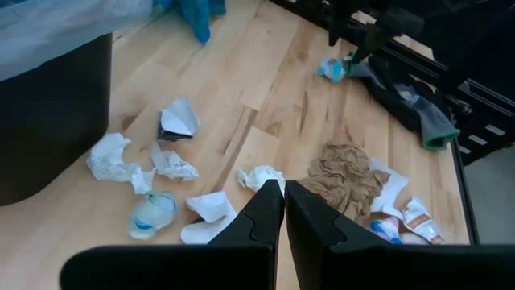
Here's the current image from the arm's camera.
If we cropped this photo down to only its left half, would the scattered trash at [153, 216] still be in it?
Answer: yes
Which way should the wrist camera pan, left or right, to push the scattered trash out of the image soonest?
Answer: right
